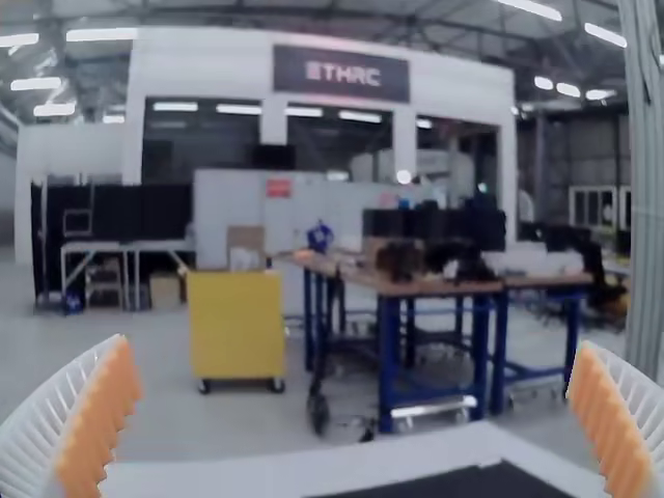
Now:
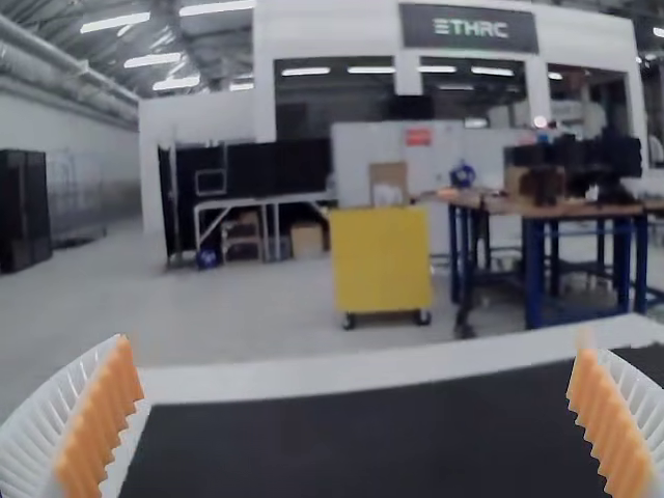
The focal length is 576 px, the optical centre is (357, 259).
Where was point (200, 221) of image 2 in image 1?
[66, 263]
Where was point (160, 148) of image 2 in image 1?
[33, 185]
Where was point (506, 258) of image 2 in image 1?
[361, 322]
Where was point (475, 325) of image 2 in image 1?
[329, 395]
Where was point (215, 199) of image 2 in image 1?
[81, 241]
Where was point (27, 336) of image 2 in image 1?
out of view
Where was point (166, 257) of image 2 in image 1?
[34, 297]
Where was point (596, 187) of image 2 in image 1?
[455, 262]
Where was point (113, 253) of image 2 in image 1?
out of view
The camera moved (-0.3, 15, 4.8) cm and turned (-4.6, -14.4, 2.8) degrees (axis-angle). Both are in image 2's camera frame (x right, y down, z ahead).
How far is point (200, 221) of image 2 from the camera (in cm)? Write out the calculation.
Same point in image 1: (66, 263)
Lens distortion: too large to triangulate
Estimated depth ≈ 688.6 cm
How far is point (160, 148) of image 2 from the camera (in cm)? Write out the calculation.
Same point in image 1: (33, 185)
Lens distortion: too large to triangulate
Estimated depth ≈ 675.5 cm
